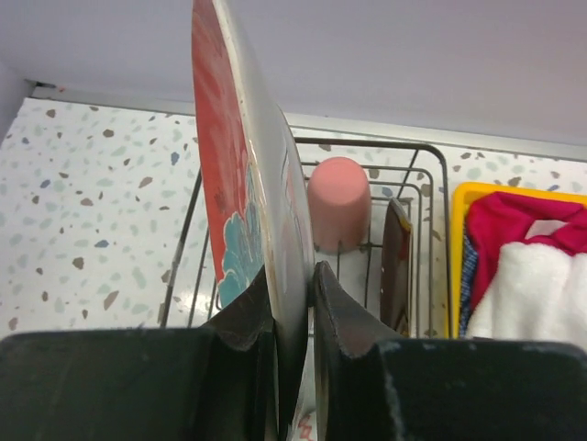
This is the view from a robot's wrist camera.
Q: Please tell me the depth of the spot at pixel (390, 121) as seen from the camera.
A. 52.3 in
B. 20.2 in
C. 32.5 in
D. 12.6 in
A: B.
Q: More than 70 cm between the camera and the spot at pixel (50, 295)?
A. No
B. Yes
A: A.
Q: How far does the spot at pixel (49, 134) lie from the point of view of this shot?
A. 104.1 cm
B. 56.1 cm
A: B.
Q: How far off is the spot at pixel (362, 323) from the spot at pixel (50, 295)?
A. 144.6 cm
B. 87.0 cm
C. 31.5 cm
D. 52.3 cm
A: D.
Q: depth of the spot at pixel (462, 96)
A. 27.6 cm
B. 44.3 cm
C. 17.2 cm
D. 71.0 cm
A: B.
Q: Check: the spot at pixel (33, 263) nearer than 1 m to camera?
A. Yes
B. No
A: A.
